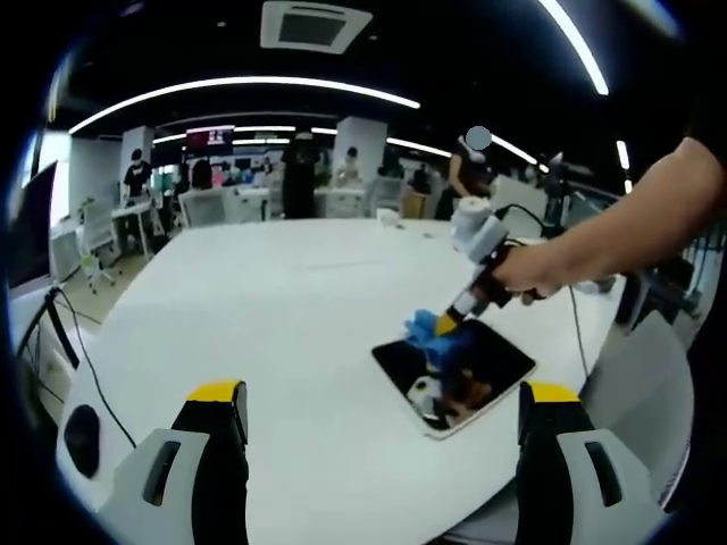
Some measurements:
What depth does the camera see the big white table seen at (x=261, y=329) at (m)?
0.349
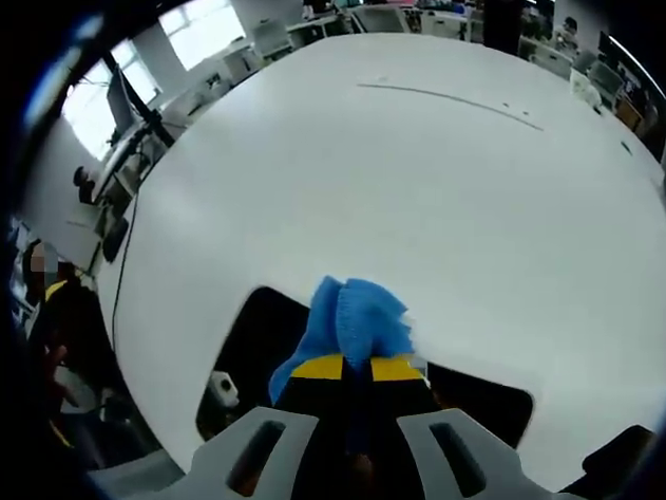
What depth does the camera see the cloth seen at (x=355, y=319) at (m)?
0.103
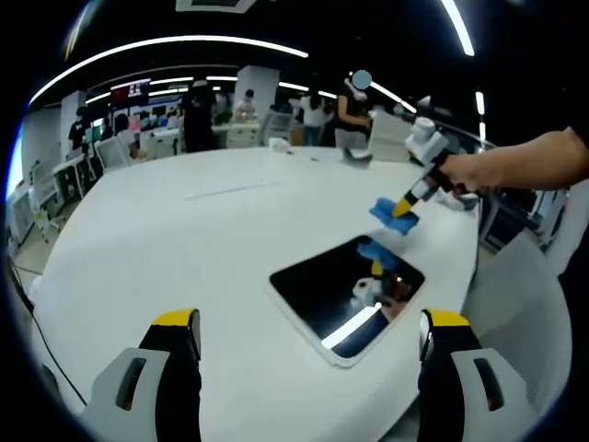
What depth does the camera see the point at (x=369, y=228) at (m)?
0.435
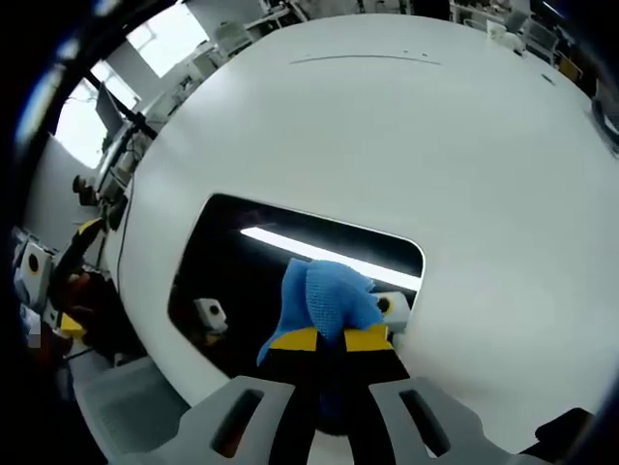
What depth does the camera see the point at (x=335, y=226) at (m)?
0.154
